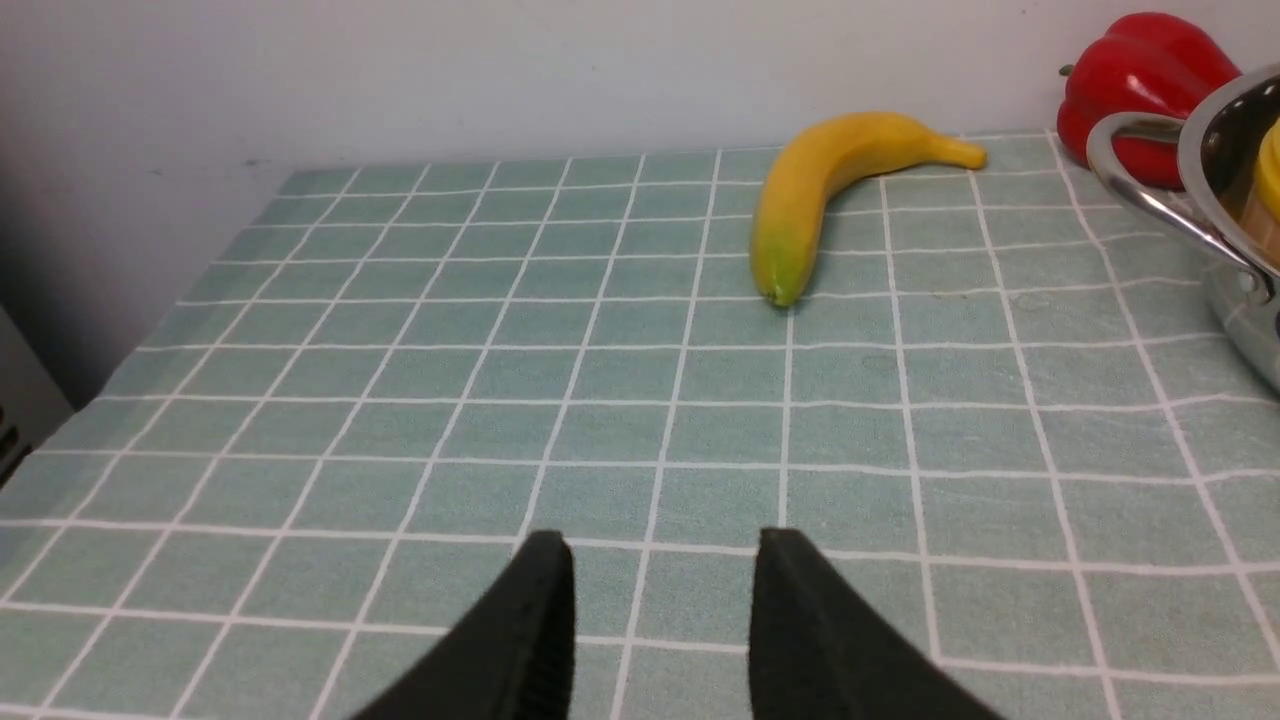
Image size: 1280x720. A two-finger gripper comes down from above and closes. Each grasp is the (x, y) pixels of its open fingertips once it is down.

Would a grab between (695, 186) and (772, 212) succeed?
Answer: No

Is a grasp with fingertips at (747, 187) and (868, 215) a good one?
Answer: Yes

